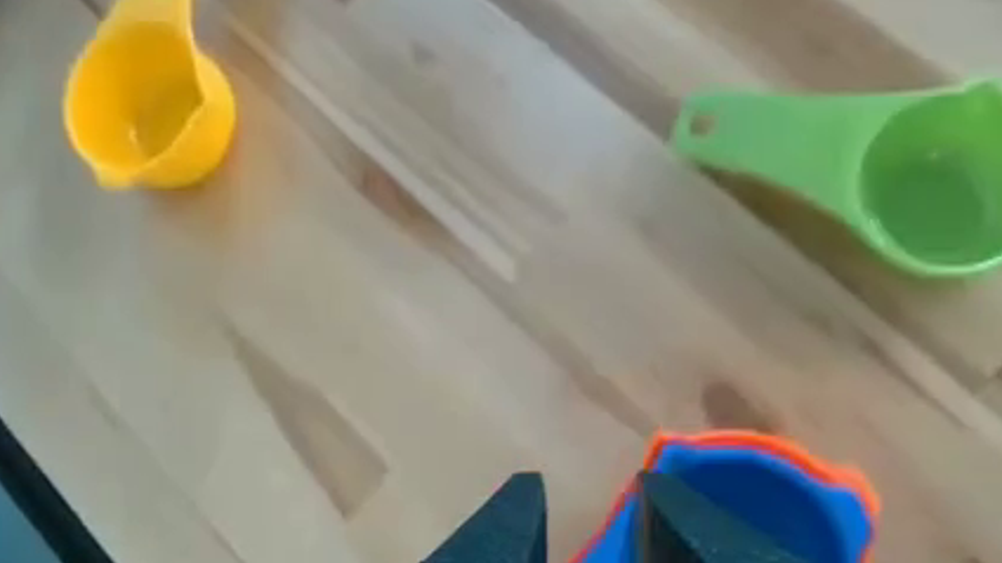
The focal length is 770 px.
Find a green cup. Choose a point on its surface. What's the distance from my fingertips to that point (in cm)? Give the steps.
Where the fingertips would meet: pixel (598, 502), depth ≈ 10.9 cm
Green cup: pixel (927, 166), depth ≈ 29.1 cm
Ahead = object depth − fingertip depth = 29.1 − 10.9 = 18.2 cm
Right of the fingertips ≈ 14.3 cm
Down from the fingertips ≈ -9.7 cm
Distance = √(ahead² + right² + down²) = √(18.2² + 14.3² + (-9.7)²) = 25.1 cm
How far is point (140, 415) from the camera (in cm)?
37.2
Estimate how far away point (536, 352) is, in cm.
32.7
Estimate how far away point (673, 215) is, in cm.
31.8
